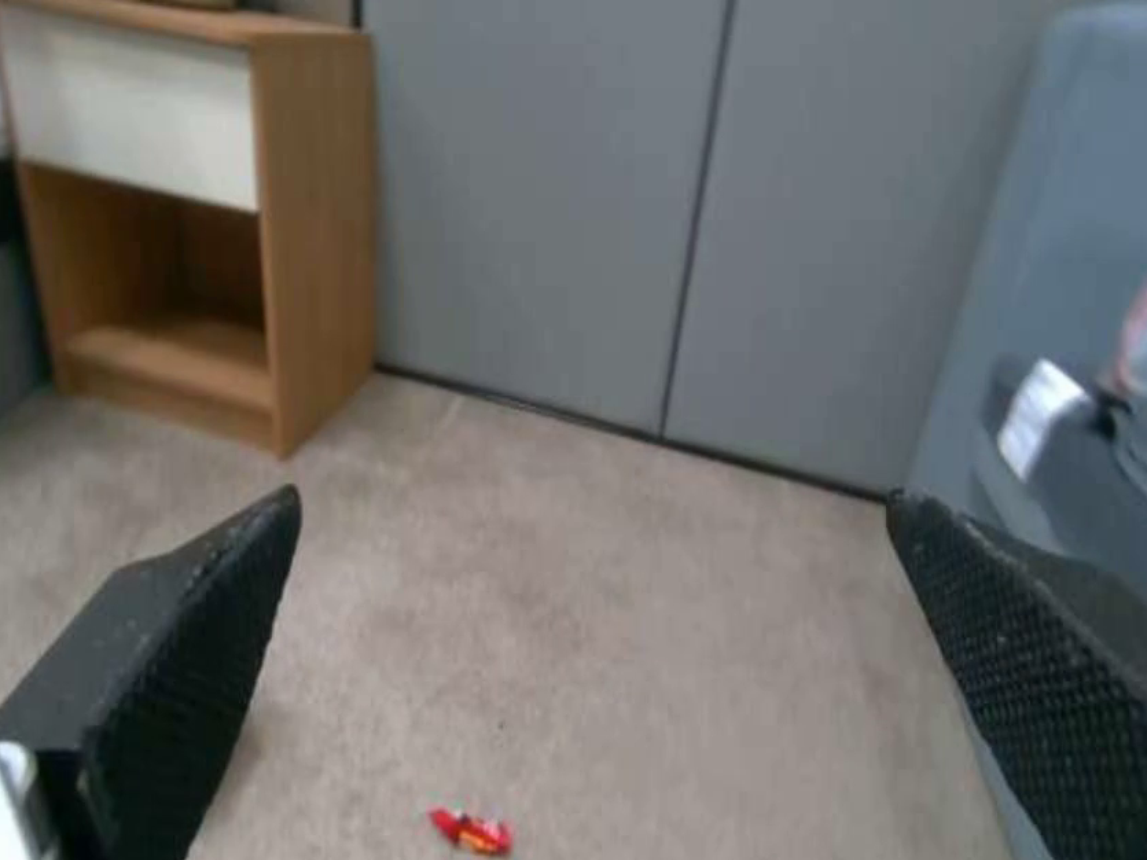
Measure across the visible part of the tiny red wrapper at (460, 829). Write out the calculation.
Real size ≈ 7.5 cm
Edges: (432, 822), (513, 844)
Apparent size = √((513 − 432)² + (844 − 822)²) = 84 px
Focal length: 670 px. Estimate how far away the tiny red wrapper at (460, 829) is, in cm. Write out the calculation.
Depth = focal length × real size / apparent size = 670 × 7.5 / 84 = 59.8 cm
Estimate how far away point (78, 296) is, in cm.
104.6
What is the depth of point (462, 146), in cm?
111.8
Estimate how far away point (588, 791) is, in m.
0.66
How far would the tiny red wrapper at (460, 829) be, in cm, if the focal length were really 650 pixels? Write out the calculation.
Depth = focal length × real size / apparent size = 650 × 7.5 / 84 = 58.0 cm
